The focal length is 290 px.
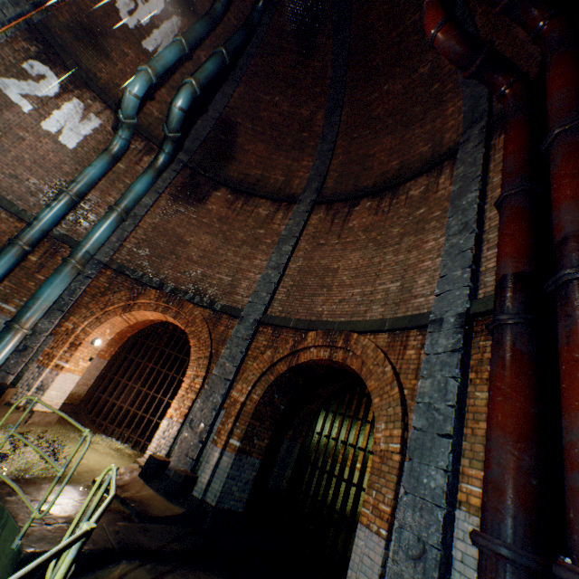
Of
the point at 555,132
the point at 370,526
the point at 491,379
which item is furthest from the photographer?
the point at 370,526

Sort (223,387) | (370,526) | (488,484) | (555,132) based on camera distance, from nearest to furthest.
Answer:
1. (488,484)
2. (555,132)
3. (370,526)
4. (223,387)

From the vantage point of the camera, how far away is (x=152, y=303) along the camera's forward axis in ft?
30.3

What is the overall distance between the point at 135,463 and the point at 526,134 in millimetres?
10321

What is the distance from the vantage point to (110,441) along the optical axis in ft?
32.0

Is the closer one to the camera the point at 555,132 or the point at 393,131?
the point at 555,132

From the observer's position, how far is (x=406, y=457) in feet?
13.9

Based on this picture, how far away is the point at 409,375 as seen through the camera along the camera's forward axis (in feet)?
16.3

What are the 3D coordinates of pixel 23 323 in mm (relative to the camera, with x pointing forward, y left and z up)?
(7613, 6983, -892)

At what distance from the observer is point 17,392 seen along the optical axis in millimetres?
7516

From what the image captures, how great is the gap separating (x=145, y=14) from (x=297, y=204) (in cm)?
891

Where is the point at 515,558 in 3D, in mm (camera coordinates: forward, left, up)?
(2143, -1671, -1992)

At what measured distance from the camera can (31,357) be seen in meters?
7.89

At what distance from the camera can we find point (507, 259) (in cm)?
356

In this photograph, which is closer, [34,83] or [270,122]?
[34,83]

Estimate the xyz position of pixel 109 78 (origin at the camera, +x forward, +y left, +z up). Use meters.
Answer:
(10.34, 6.44, 7.54)

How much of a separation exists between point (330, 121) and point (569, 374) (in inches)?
470

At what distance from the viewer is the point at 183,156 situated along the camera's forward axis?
1136 cm

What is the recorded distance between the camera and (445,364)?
13.9 feet

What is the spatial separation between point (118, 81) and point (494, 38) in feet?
39.4

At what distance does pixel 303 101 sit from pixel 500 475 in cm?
1368

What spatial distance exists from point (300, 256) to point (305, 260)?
269 mm
